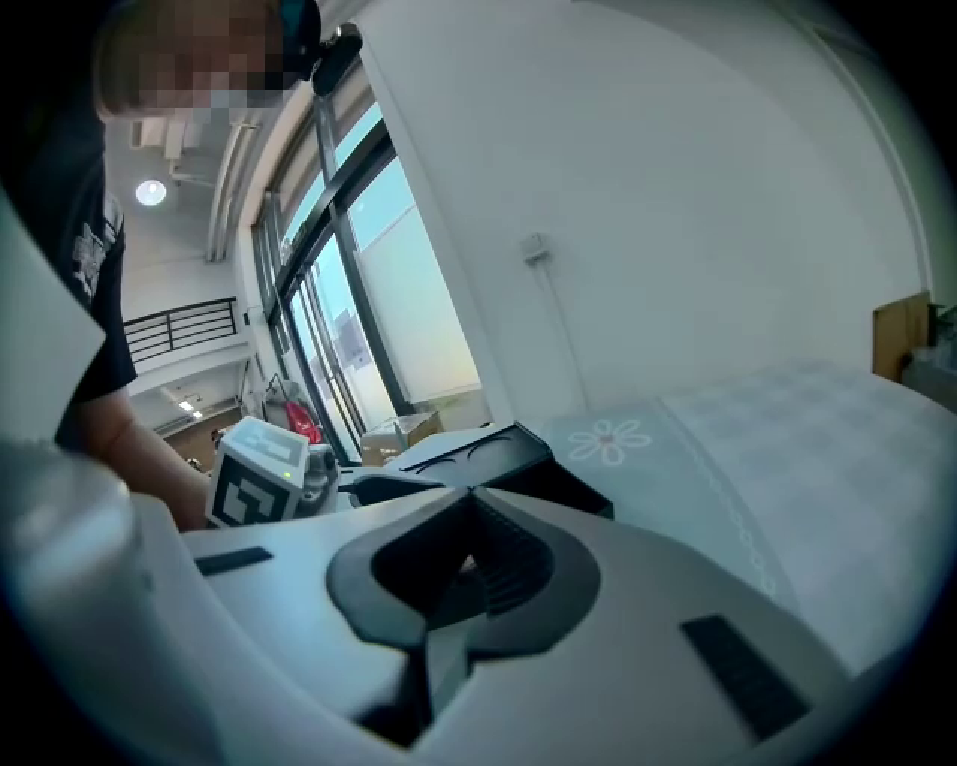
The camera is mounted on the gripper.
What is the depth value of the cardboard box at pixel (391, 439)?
About 114.5 centimeters.

